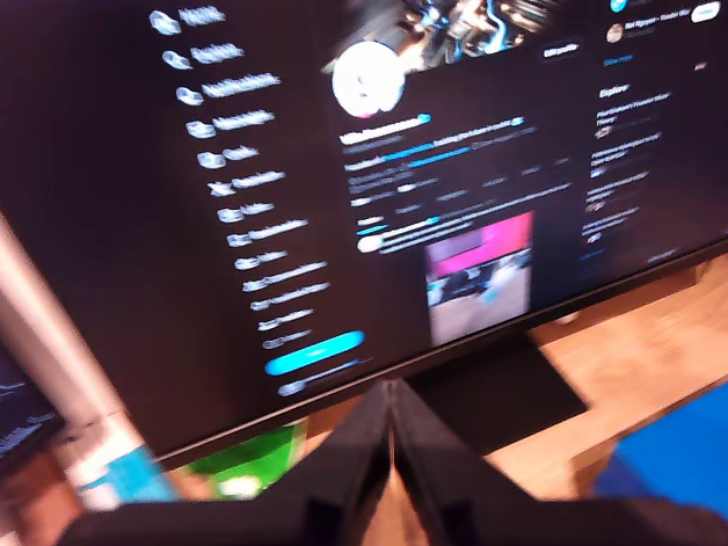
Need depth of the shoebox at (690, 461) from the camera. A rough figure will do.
33 cm
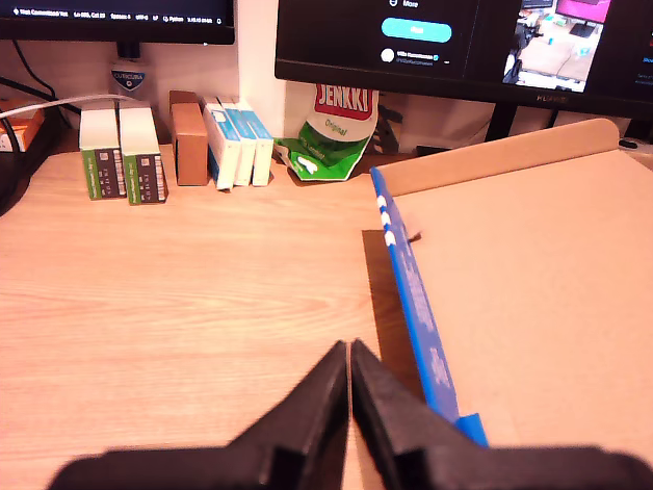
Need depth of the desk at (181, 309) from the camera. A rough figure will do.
32 cm
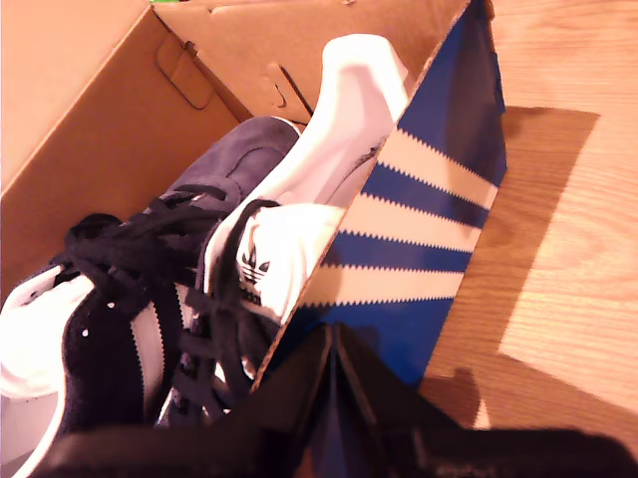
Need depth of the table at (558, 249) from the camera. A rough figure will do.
22 cm
